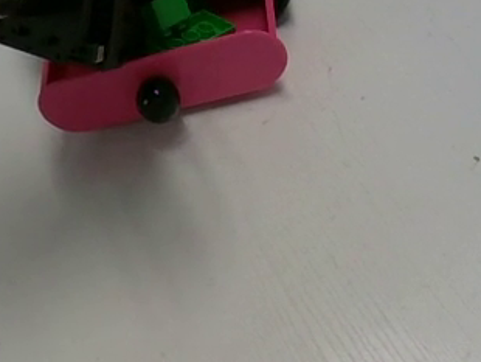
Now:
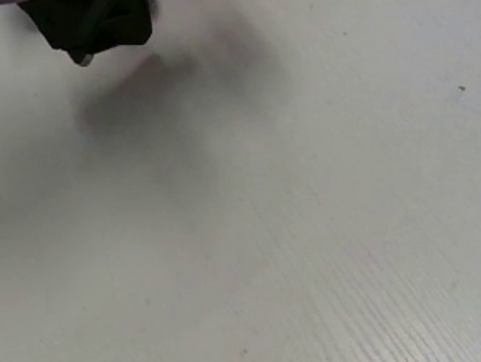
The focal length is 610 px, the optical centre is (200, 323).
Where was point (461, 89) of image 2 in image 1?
[476, 160]
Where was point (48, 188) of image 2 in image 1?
[63, 234]
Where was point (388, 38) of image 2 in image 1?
[405, 105]
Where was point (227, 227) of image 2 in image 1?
[243, 283]
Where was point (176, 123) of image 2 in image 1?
[193, 176]
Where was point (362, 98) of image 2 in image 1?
[378, 163]
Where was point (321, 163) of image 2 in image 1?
[338, 225]
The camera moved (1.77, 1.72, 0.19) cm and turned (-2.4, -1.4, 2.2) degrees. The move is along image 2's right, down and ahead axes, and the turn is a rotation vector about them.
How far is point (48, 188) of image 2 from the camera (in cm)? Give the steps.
In image 1: (63, 234)
Lens distortion: small
Corrected for the turn = (63, 234) rotated by (2.4, 1.4, -2.2) degrees = (74, 213)
Shift in x = 74 - 48 = 26 px
Pixels from centre = 74 - 200 = -126 px
Depth = (focal length × move right - pixels from centre × move ahead) / shift = (610 × 1.77 - (-126) × 0.19) / 26 = (1079.7 - (-23.94)) / 26 = 1103.64 / 26 = 42.4 cm
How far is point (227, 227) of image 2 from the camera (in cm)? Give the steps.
In image 1: (243, 283)
Lens distortion: small
Corrected for the turn = (243, 283) rotated by (2.4, 1.4, -2.2) degrees = (256, 255)
Shift in x = 256 - 227 = 29 px
Pixels from centre = 256 - 200 = 56 px
Depth = (focal length × move right - pixels from centre × move ahead) / shift = (610 × 1.77 - 56 × 0.19) / 29 = (1079.7 - 10.64) / 29 = 1069.06 / 29 = 36.9 cm
